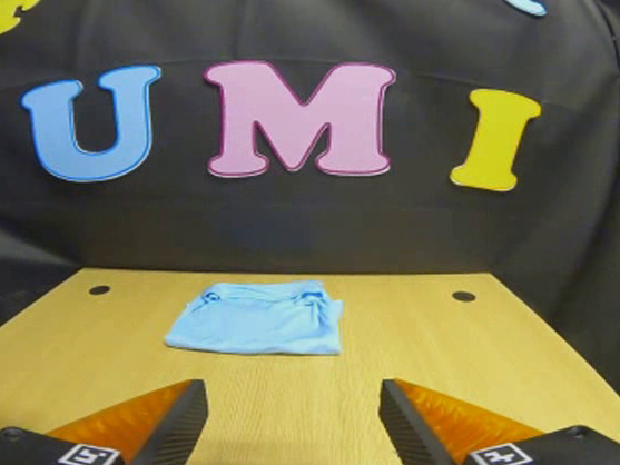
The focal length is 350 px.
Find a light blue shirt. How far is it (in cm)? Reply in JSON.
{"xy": [249, 319], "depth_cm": 36.7}
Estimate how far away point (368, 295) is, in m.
0.43
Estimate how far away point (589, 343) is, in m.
0.43
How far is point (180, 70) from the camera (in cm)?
34.0
